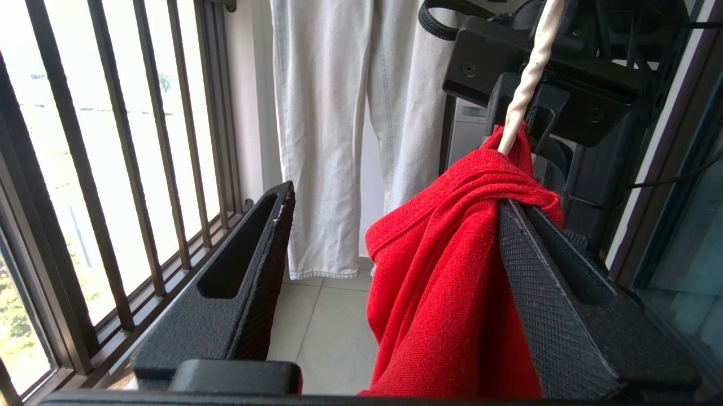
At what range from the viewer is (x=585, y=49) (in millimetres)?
231

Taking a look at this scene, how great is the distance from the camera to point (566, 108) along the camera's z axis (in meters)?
0.240

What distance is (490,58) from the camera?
0.240m

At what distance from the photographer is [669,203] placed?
4.651 ft

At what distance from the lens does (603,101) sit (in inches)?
9.04

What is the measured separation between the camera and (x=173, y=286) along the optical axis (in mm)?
1117

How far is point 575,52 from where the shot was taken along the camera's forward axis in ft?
0.736

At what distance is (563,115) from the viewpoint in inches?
9.63
